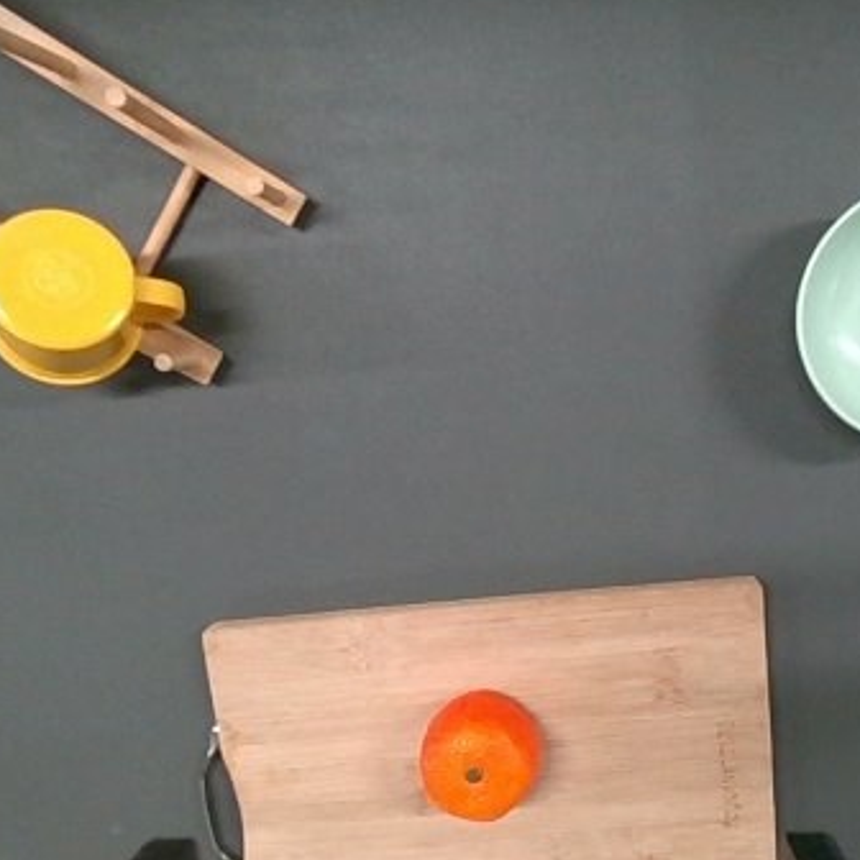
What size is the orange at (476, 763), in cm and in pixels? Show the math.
True span ~ 7.2 cm
Endpoints: (451, 815), (510, 698)
Apparent span = sqrt((510 - 451)**2 + (815 - 698)**2) = 131 px
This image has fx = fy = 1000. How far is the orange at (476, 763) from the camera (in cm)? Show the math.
Distance = focal length * true span / apparent span = 1000 * 7.2 / 131 = 55.0 cm
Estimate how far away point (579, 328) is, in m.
0.56
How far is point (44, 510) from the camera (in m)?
0.58
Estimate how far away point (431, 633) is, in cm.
58.3
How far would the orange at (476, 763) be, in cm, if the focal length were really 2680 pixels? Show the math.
Distance = focal length * true span / apparent span = 2680 * 7.2 / 131 = 147.3 cm
